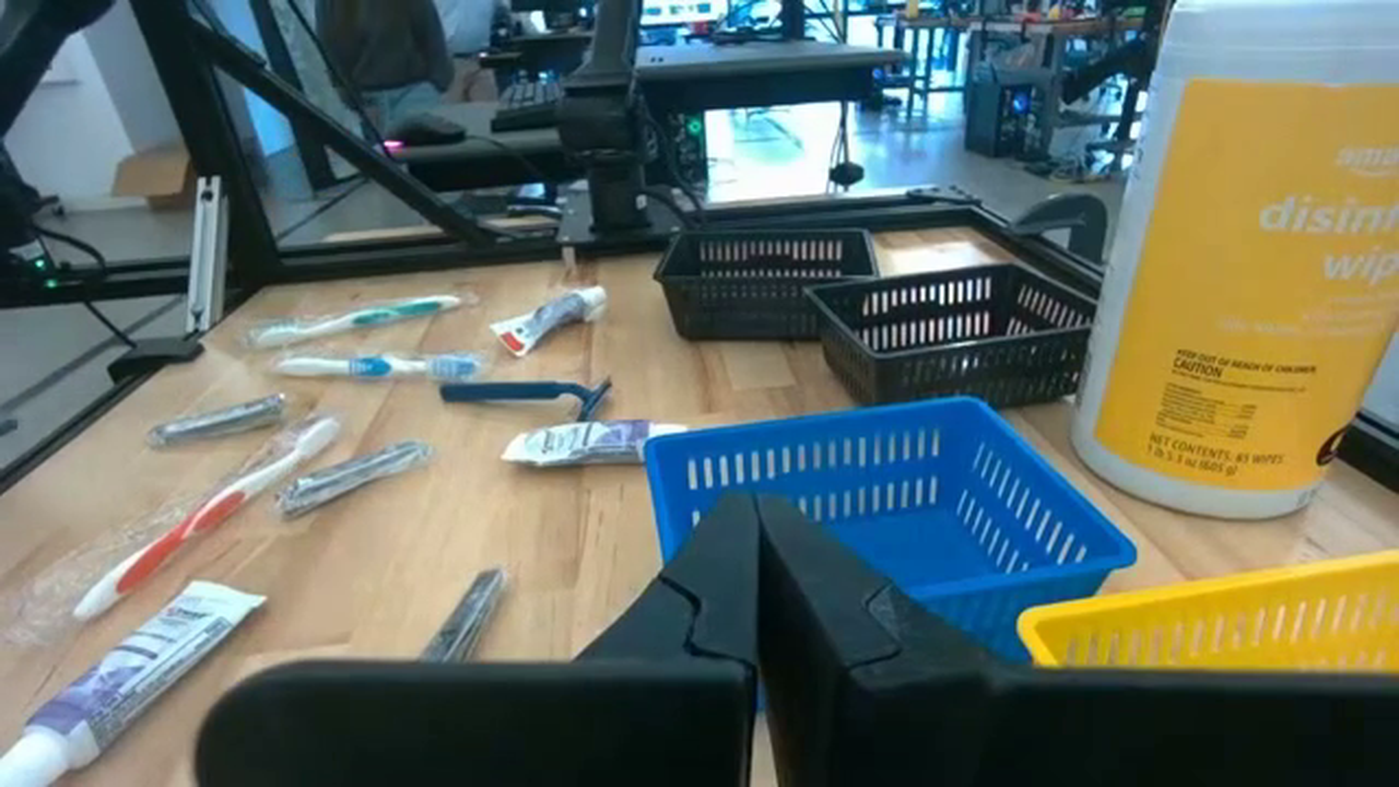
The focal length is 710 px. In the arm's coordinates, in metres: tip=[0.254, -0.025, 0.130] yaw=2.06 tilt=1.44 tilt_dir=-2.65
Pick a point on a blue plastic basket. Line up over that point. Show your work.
Blue plastic basket: pixel (921, 479)
Where the gripper would land: below the image
Error right in the image ~ 0.088 m
Error up in the image ~ 0.183 m
Image right, in the arm's axes = (cos(yaw), sin(yaw)) = (cos(2.06), sin(2.06)) = (-0.470, 0.883)
Image up, in the arm's axes = (-sin(yaw), cos(yaw)) = (-0.883, -0.470)
Move = error right * image right + error up * image up = 0.088 * (-0.470, 0.883) + 0.183 * (-0.883, -0.470) = (-0.203, -0.008) m
Target = tip + move = (0.254, -0.025) + (-0.203, -0.008) = (0.051, -0.033) m
Length of the move = sqrt((-0.203)**2 + (-0.008)**2) = 0.203 m
Lined up before moving (within 0.02 m)? 0.203 >= 0.02, so no
